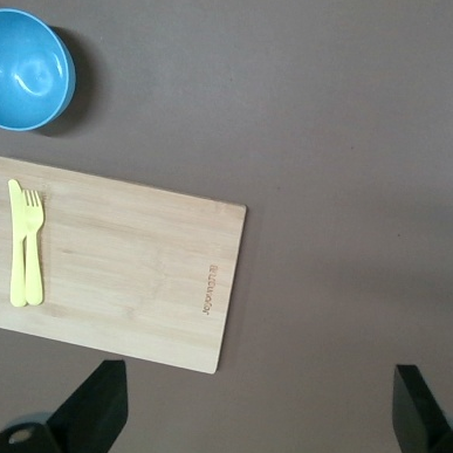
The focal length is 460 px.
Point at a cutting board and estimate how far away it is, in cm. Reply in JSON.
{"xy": [138, 259], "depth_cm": 58.9}
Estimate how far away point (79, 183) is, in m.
0.57
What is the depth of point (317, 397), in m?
0.63
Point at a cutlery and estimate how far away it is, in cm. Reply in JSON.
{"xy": [16, 194], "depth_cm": 57.8}
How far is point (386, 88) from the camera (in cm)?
55.0
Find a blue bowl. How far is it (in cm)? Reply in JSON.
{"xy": [13, 66], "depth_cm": 54.5}
